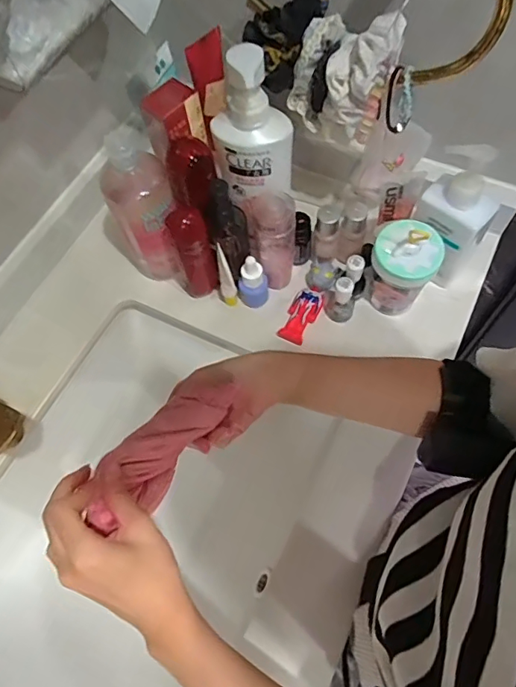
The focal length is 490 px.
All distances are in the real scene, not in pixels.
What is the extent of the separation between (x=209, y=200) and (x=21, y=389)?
302mm

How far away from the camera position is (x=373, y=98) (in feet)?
1.415

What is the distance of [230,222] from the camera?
1.689 ft

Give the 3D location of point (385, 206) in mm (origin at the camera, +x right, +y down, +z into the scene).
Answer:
(132, -143, 505)

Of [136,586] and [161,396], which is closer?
[136,586]

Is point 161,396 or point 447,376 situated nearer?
point 447,376

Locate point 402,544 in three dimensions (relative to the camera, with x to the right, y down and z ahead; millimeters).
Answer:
(108, 151, 364)

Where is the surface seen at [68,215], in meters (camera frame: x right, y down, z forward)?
(-0.237, -0.161, 0.610)

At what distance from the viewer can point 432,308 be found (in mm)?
566

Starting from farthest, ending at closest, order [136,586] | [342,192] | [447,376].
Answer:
1. [342,192]
2. [447,376]
3. [136,586]

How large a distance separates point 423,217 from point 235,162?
0.204m

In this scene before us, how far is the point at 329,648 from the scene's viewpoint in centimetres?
42.7

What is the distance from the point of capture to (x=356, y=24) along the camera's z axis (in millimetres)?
519

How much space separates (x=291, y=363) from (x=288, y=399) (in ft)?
0.107

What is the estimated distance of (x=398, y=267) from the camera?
0.480 meters

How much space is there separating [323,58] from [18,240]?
38.8 centimetres

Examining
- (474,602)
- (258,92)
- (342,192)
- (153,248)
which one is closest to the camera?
(474,602)

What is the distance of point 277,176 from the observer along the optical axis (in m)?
0.499

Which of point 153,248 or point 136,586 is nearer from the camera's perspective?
point 136,586

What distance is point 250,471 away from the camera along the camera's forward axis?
1.944ft

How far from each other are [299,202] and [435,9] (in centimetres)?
25.3

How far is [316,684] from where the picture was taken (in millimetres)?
415

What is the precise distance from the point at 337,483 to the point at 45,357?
380 mm
